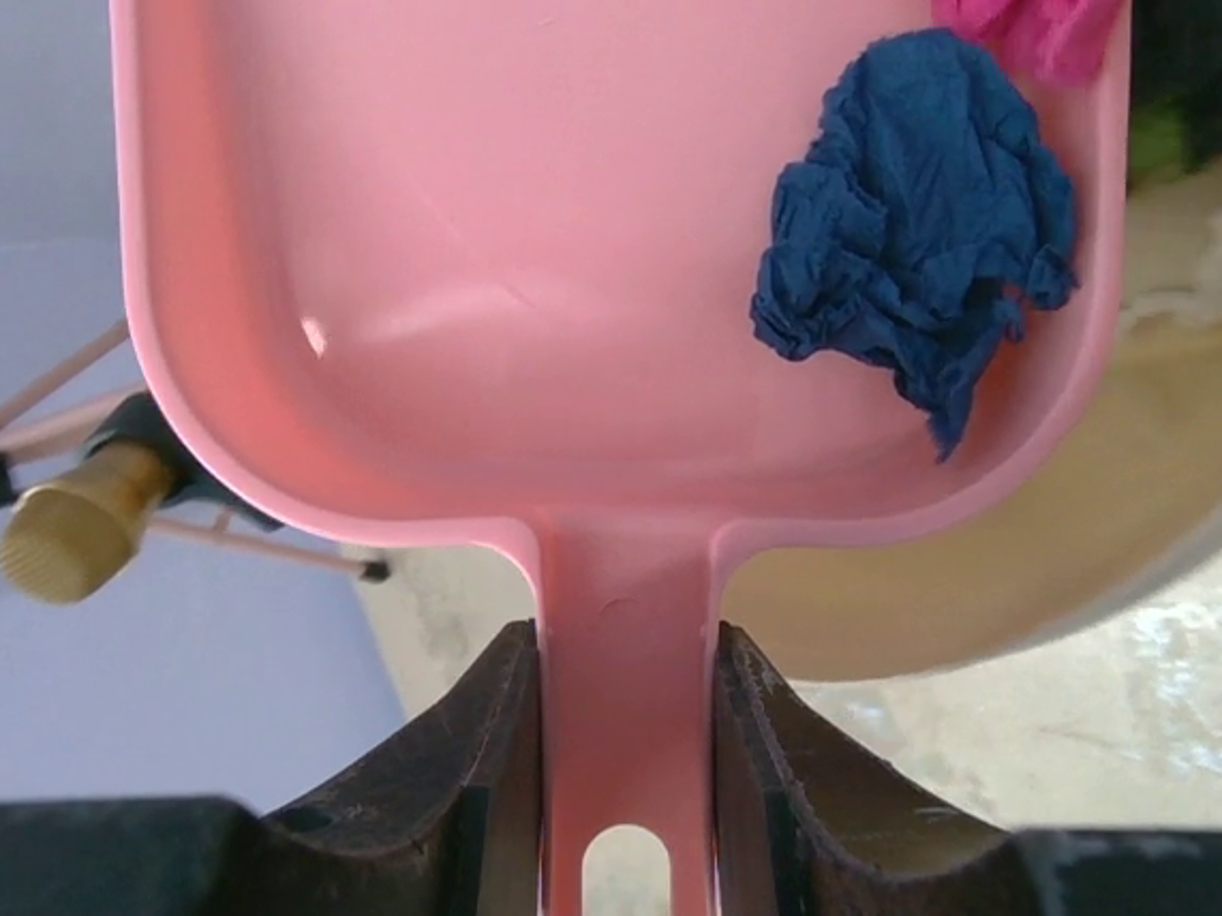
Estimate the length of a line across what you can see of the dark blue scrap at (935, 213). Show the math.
Physical span ≈ 4.3 cm
Opposite edges: (845, 352), (1016, 91)
Span in the image = √((1016 - 845)² + (352 - 91)²) = 312 px
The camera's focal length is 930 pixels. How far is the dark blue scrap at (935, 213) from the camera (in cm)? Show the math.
Depth = focal length × physical span / span in the image = 930 × 4.3 / 312 = 12.8 cm
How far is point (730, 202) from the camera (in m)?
0.14
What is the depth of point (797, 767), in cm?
8.7
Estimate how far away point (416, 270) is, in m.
0.15
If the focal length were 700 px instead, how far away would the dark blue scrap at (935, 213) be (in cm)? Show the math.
Depth = focal length × physical span / span in the image = 700 × 4.3 / 312 = 9.6 cm
